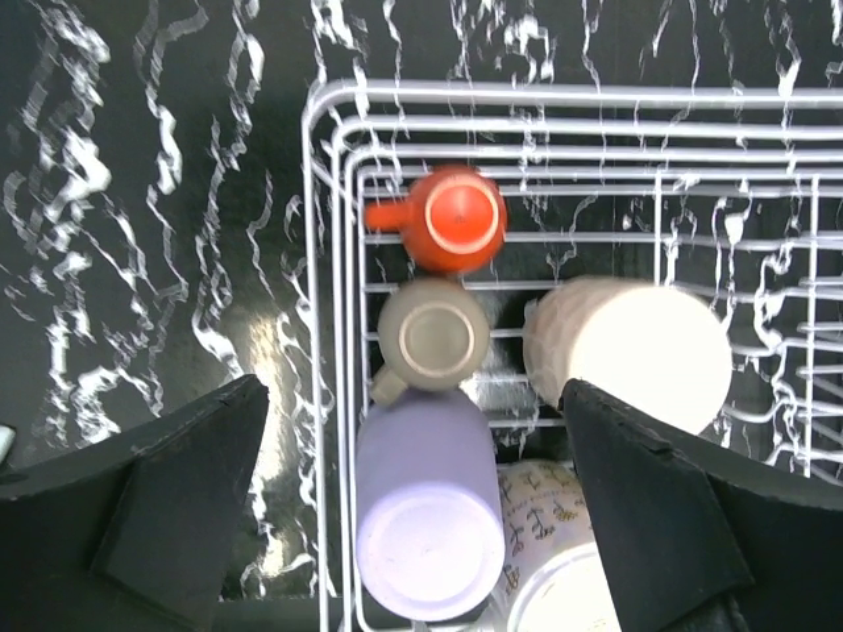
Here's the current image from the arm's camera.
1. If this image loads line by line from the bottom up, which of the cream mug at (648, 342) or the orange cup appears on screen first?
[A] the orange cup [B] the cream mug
B
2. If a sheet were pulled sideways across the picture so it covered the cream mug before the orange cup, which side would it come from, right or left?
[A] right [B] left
A
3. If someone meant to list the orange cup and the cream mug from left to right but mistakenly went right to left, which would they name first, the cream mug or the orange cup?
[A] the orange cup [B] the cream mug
B
